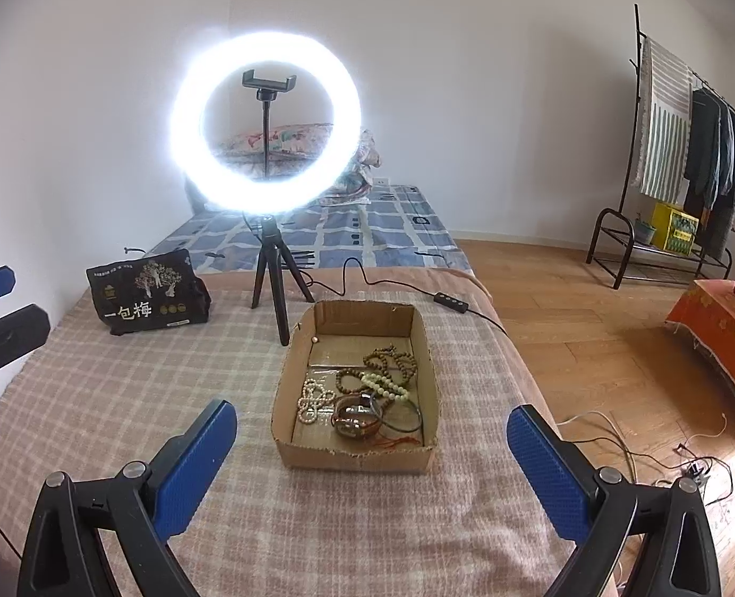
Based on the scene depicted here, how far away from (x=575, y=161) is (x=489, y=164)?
59.6 centimetres

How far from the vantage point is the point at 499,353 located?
1.615 feet

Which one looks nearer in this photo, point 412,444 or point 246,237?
point 412,444

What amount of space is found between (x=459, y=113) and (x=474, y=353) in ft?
4.900

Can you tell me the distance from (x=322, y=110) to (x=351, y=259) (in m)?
1.069

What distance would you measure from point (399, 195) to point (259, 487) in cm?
136.4

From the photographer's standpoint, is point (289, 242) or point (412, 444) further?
point (289, 242)

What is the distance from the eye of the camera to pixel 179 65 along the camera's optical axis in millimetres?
872

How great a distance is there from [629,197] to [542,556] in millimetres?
2010

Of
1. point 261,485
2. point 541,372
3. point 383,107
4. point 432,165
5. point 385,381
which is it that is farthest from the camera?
point 432,165

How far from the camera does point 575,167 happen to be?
1593 mm

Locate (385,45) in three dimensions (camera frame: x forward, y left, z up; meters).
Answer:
(1.294, -0.089, 1.280)

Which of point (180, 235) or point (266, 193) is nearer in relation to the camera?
point (266, 193)

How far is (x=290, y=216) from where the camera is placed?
114.6 cm

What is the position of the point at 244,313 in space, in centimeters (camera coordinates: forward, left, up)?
(58.6, 23.1, -2.7)

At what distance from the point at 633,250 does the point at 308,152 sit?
7.053 ft

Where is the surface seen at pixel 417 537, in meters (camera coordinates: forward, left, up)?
(0.255, -0.049, -0.233)

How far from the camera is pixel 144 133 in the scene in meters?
0.796

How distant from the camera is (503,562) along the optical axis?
0.218 metres

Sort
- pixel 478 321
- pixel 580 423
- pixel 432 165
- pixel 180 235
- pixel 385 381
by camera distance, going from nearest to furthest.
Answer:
1. pixel 385 381
2. pixel 478 321
3. pixel 580 423
4. pixel 180 235
5. pixel 432 165

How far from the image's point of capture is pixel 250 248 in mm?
876

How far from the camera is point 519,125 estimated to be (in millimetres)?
1499

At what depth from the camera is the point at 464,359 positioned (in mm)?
482
